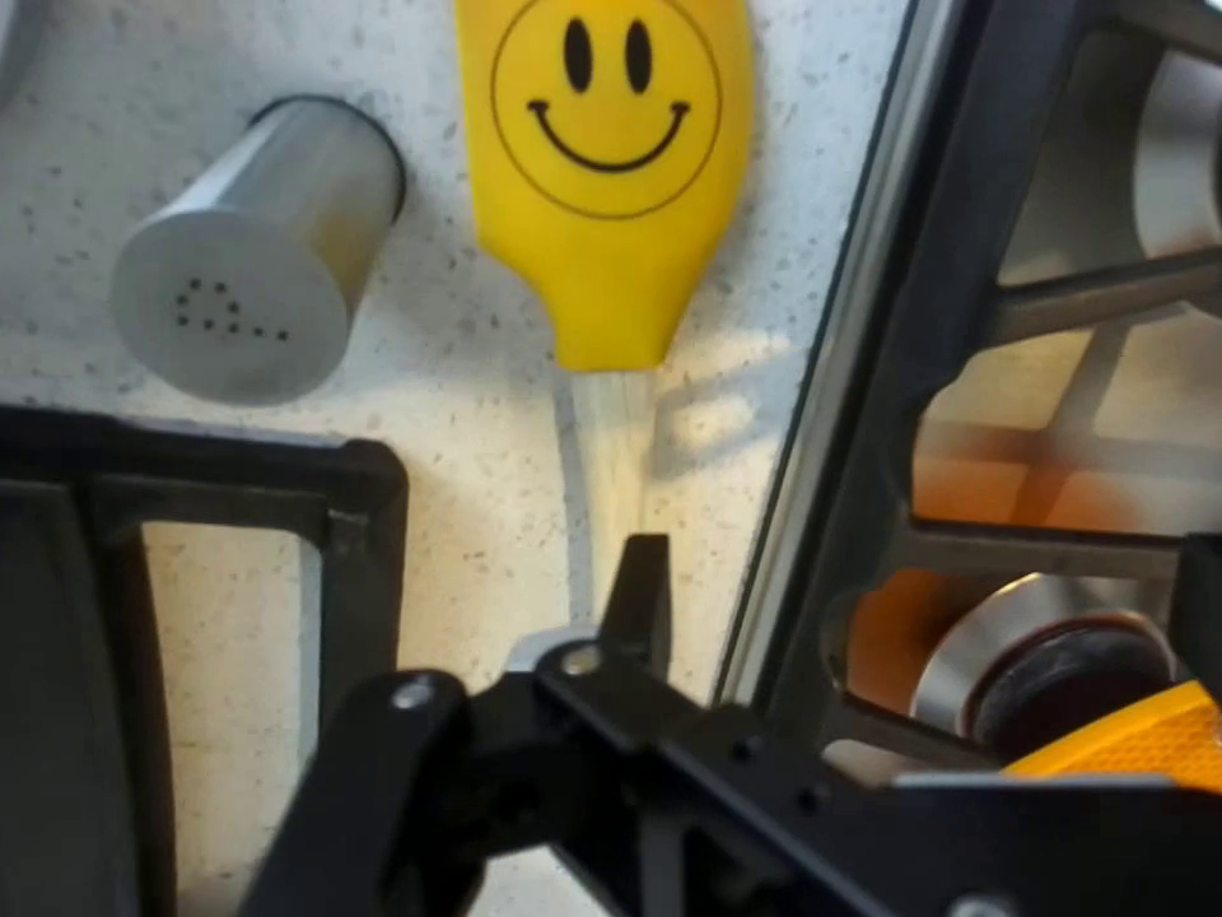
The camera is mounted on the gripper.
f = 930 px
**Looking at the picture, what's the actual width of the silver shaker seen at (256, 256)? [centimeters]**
3.4 centimeters

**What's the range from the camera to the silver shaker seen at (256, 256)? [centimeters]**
13.6 centimeters

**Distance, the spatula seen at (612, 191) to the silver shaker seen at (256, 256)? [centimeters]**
8.7 centimeters

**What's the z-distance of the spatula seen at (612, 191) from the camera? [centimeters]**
20.6 centimeters

